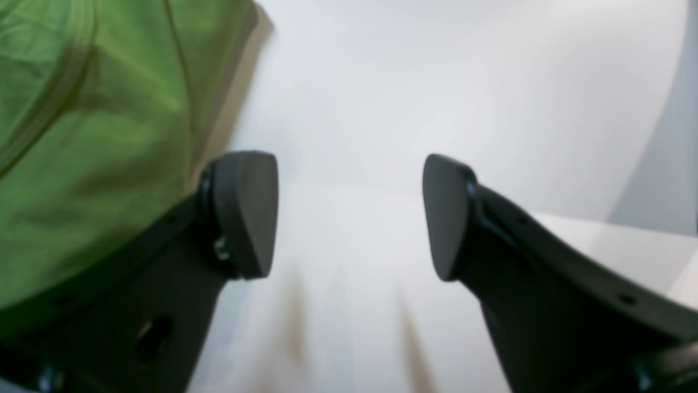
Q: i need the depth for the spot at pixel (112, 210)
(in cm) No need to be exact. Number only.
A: 13
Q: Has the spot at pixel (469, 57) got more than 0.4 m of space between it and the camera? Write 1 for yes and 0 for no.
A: 0
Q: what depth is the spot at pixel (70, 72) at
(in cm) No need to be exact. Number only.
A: 12
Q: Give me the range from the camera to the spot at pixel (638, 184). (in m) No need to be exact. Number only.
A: 0.26
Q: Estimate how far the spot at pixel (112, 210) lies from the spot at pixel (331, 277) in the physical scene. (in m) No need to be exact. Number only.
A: 0.11
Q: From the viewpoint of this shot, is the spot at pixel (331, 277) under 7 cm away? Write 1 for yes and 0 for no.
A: 0
